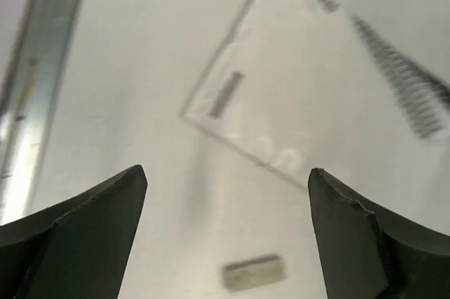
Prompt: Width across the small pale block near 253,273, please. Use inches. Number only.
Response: 1.0

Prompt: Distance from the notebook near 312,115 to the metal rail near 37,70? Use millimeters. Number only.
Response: 251

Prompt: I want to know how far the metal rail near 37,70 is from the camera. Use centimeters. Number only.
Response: 30.3

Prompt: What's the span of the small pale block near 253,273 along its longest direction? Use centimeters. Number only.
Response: 5.7

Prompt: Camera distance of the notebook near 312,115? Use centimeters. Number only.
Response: 33.2

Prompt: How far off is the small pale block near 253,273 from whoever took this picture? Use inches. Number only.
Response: 12.3

